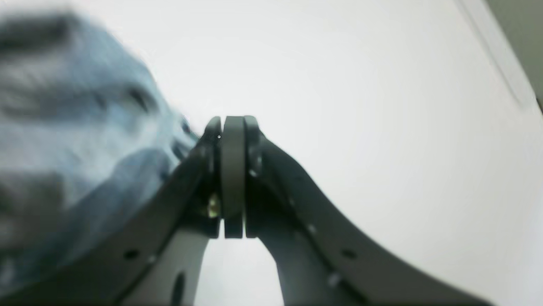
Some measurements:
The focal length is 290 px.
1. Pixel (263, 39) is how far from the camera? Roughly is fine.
The z-distance from the camera to pixel (263, 39) is 12 inches.
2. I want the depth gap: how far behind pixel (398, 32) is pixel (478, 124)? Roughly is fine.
In this image, pixel (478, 124) is behind pixel (398, 32) by roughly 2 inches.
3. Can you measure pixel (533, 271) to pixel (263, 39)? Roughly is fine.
Pixel (533, 271) and pixel (263, 39) sit about 22 inches from each other.
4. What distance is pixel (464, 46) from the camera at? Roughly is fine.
Pixel (464, 46) appears at a camera distance of 17 inches.
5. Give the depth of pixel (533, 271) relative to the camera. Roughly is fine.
The range from the camera to pixel (533, 271) is 18 inches.
